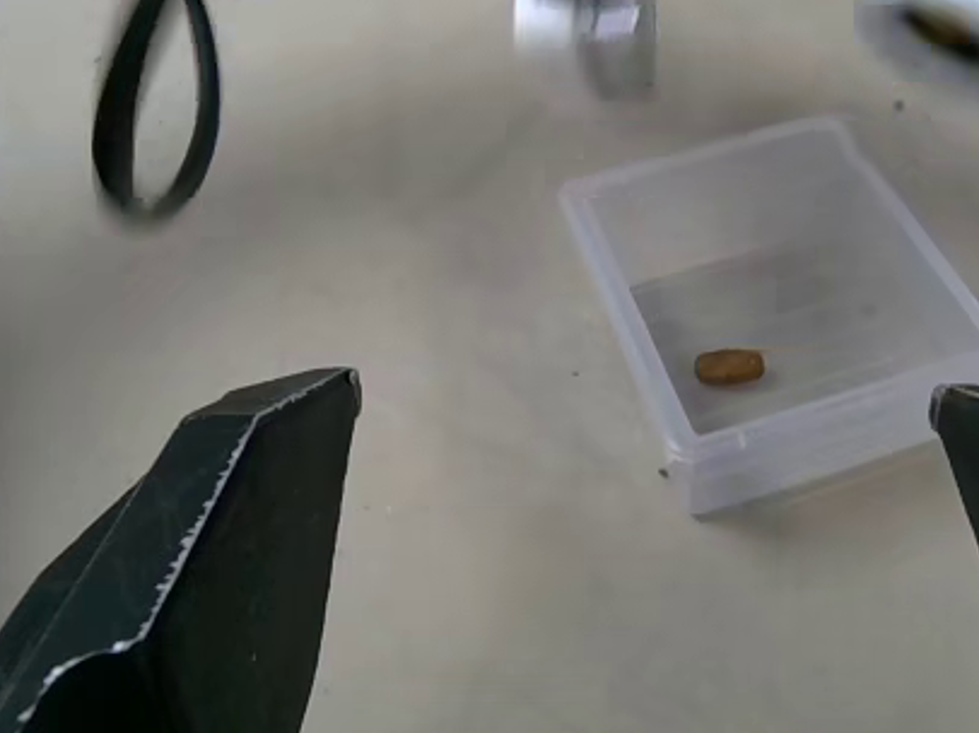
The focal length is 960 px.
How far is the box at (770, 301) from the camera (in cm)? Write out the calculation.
Physical size ~ 10.1 cm
Edge pixels: (627, 359), (929, 239)
Size in pixels = sqrt((929 - 627)**2 + (359 - 239)**2) = 325 px
Distance from the camera = focal length * physical size / size in pixels = 960 * 10.1 / 325 = 29.8 cm
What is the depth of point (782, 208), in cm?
31.3
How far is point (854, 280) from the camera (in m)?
0.294
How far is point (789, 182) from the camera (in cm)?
32.0
